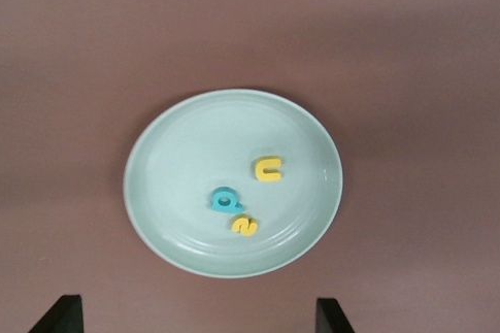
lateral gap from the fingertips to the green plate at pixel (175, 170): 3.7 cm left
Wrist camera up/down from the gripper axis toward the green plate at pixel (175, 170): up
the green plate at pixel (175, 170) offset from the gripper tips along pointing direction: 21.5 cm
